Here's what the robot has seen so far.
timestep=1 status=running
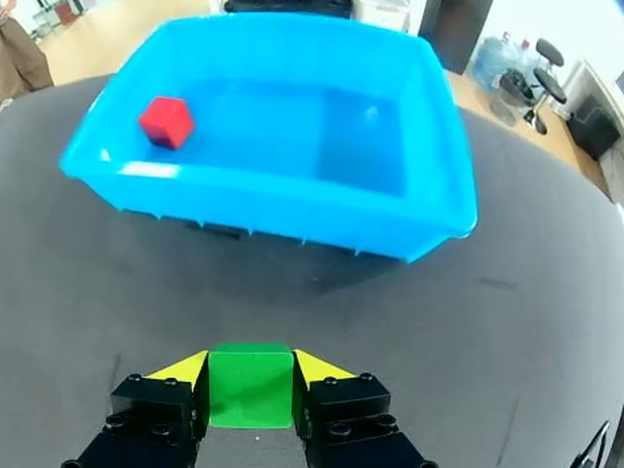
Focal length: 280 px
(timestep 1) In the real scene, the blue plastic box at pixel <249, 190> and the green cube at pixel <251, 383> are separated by 3 in, point to point.
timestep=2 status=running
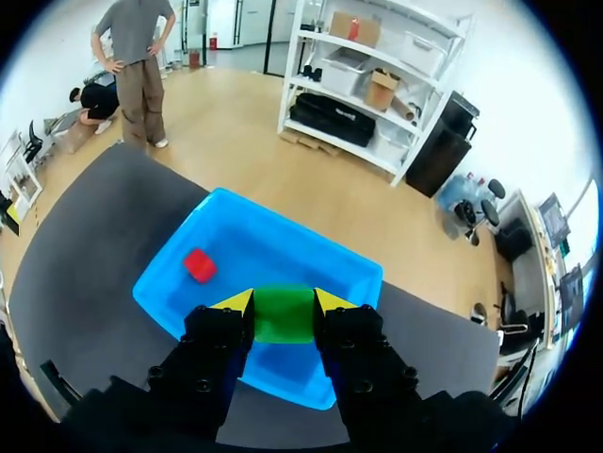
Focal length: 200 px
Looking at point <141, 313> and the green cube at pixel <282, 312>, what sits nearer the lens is the green cube at pixel <282, 312>.
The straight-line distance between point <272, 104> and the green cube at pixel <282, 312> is 91 in.
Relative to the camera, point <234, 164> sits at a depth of 54 in.
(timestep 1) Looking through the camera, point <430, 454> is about 5 in away.
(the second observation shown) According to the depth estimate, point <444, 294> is 41 in from the camera.
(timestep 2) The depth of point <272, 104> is 77 in.
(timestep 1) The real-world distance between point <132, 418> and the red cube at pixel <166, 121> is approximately 7 in.
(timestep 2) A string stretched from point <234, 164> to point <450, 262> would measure 73 in.
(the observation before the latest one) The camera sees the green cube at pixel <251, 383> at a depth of 4 in.
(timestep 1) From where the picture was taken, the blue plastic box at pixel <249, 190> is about 5 in away.
